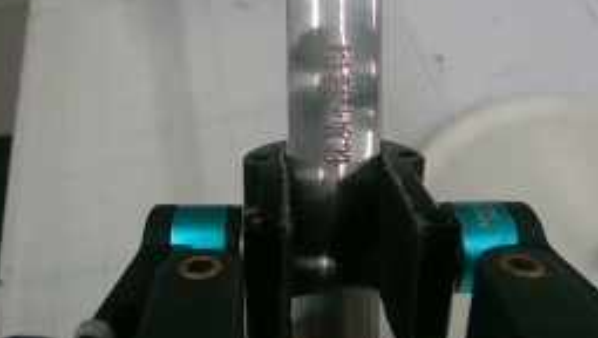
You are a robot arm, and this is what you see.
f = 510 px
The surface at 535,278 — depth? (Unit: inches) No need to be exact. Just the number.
3
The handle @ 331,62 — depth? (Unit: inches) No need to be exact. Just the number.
4
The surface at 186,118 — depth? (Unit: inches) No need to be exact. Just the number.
12
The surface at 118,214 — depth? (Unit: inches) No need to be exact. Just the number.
10
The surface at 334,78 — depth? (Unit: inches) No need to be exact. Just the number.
4
